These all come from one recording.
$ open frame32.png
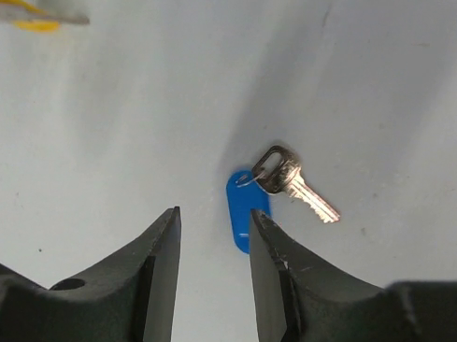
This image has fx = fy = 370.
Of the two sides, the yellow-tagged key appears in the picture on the left.
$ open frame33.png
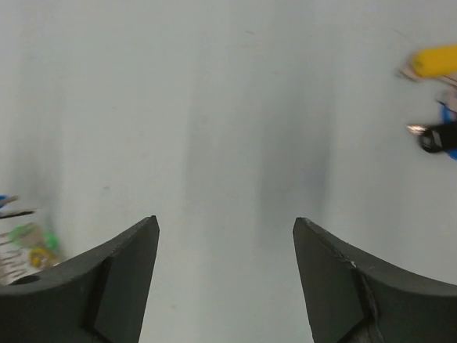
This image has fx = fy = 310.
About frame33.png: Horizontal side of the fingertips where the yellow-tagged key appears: right
